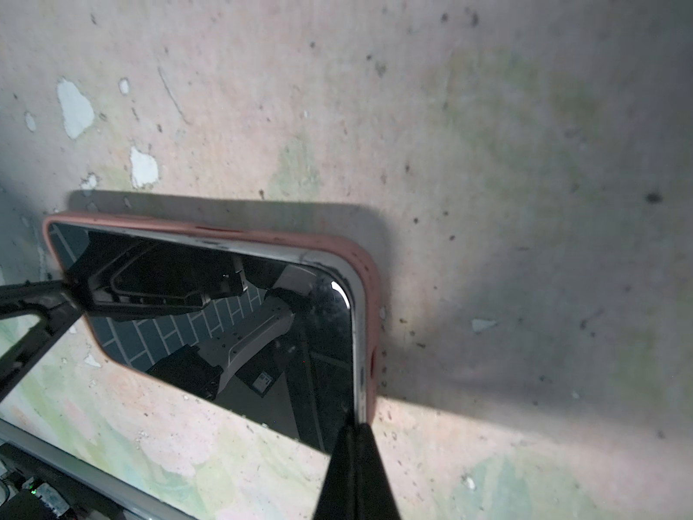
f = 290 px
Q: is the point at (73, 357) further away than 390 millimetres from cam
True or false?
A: false
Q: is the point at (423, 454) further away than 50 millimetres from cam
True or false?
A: true
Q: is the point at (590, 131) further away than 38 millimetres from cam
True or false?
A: true
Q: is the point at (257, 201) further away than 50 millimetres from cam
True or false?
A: true
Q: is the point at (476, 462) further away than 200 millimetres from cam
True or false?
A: false
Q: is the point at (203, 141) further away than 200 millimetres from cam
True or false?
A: false
